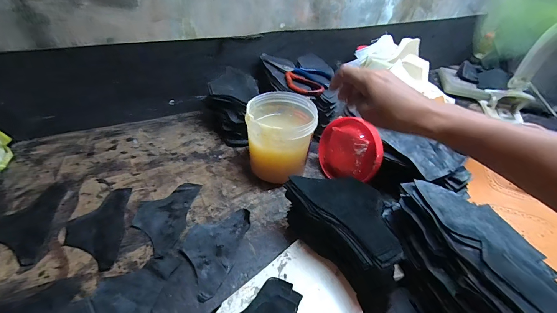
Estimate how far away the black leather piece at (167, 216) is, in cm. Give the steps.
Edges: (189, 183), (156, 257)
Actual size ≈ 12.9 cm
Size in pixels = √((189 - 156)² + (257 - 183)²) = 81 px
Focal length ≈ 280 px
Distance from the camera = focal length · actual size / size in pixels = 280 · 12.9 / 81 = 44.6 cm
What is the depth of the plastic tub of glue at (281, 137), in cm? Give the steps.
Edges: (281, 91), (281, 183)
Actual size ≈ 17.0 cm
Size in pixels = 183 - 91 = 92 px
Distance from the camera = focal length · actual size / size in pixels = 280 · 17.0 / 92 = 51.7 cm
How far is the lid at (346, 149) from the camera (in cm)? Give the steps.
Edges: (355, 116), (356, 179)
Actual size ≈ 11.1 cm
Size in pixels = √((356 - 355)² + (179 - 116)²) = 63 px
Distance from the camera = focal length · actual size / size in pixels = 280 · 11.1 / 63 = 49.3 cm
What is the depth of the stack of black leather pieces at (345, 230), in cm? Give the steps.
Edges: (292, 176), (395, 283)
Actual size ≈ 20.0 cm
Size in pixels = √((395 - 292)² + (283 - 176)²) = 149 px
Distance from the camera = focal length · actual size / size in pixels = 280 · 20.0 / 149 = 37.6 cm
